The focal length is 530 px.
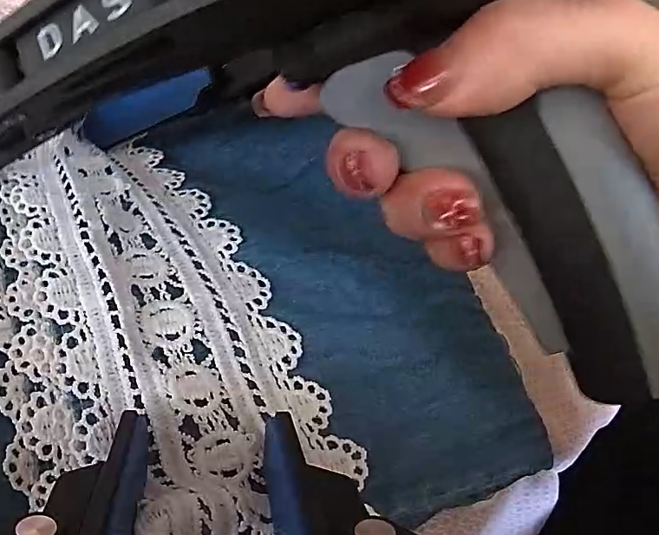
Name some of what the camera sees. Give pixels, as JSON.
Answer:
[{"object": "white lace band", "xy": [151, 315]}]

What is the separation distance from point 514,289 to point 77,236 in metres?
0.11

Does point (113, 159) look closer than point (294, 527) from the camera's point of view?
No

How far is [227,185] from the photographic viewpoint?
181 millimetres

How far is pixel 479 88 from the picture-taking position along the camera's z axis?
0.323 ft

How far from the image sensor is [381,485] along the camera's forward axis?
139 millimetres

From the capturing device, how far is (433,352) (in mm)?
180

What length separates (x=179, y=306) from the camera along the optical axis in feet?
0.42

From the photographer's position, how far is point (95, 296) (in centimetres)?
12.2

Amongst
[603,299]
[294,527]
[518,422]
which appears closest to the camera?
[294,527]

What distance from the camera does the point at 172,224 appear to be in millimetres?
148

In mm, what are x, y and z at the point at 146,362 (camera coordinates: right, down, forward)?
(-42, 22, 116)

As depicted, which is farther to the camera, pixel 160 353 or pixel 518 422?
pixel 518 422

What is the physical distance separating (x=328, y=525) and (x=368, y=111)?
0.279ft

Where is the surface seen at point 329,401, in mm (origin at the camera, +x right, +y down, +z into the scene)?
(1, 36, 141)

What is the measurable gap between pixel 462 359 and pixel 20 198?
157 millimetres

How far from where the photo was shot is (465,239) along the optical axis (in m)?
0.12

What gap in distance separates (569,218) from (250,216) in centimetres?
10.2
